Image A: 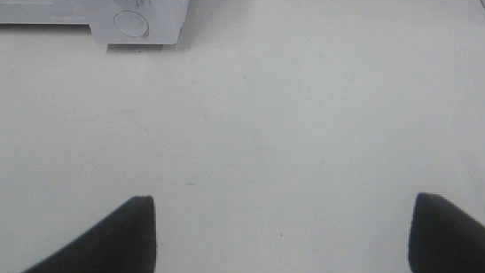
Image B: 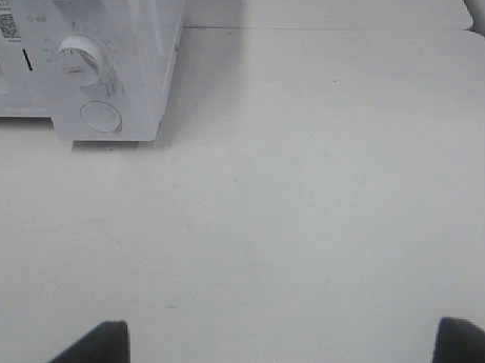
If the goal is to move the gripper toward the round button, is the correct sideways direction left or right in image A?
left
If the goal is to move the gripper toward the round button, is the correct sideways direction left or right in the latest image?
left
